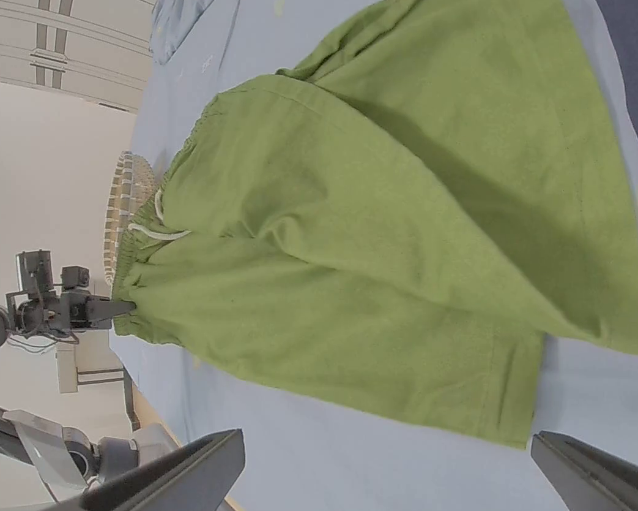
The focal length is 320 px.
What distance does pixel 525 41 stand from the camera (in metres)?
0.110

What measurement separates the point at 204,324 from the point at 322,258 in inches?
6.27

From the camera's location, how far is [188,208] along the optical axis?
317 mm

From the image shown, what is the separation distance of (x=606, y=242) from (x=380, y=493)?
0.176 m

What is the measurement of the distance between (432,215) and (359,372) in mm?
92

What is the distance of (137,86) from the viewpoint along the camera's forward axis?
185.2cm

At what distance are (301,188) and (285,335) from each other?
3.86 inches

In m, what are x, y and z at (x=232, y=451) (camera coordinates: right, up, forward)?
(-0.027, -0.055, 0.082)

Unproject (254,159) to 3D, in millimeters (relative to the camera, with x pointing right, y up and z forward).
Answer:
(-47, 68, 226)

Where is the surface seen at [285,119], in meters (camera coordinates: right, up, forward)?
(-0.025, 0.091, 0.210)

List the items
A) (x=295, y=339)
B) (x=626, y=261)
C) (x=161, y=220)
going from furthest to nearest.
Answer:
1. (x=161, y=220)
2. (x=295, y=339)
3. (x=626, y=261)

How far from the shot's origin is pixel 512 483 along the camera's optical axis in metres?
0.101

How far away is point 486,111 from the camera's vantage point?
0.123m

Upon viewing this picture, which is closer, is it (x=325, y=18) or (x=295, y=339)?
(x=295, y=339)

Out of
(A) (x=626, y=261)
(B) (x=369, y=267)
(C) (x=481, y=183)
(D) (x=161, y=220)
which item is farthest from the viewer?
(D) (x=161, y=220)

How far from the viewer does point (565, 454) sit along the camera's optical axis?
57 mm

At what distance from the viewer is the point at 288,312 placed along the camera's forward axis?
0.711ft

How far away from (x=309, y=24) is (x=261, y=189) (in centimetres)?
19.1

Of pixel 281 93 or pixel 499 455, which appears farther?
pixel 281 93

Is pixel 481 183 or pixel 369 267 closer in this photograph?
pixel 481 183

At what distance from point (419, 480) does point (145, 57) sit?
85.53 inches

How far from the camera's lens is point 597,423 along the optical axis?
0.264 feet

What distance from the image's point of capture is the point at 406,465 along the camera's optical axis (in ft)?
0.470
